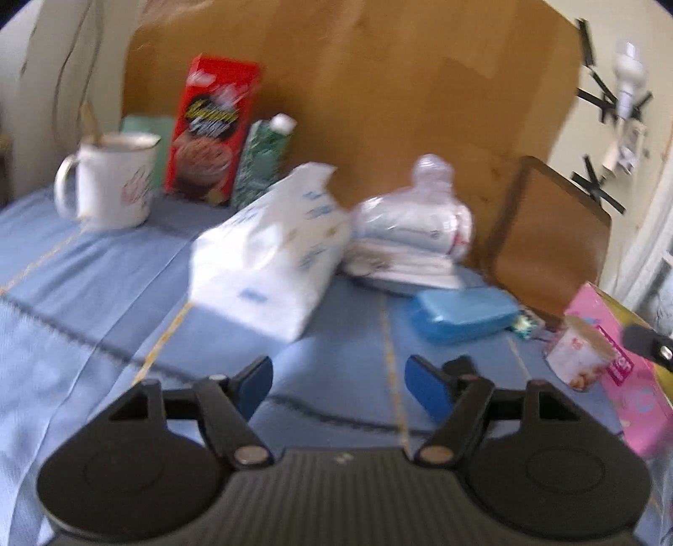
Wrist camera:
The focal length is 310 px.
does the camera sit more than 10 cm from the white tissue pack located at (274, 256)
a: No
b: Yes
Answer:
b
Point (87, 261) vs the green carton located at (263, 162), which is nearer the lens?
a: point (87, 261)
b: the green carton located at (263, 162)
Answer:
a
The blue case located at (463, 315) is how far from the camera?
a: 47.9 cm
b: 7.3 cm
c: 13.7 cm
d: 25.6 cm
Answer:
d
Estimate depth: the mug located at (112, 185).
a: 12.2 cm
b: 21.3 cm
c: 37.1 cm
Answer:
b
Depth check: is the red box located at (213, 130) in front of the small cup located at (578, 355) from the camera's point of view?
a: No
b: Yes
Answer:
a
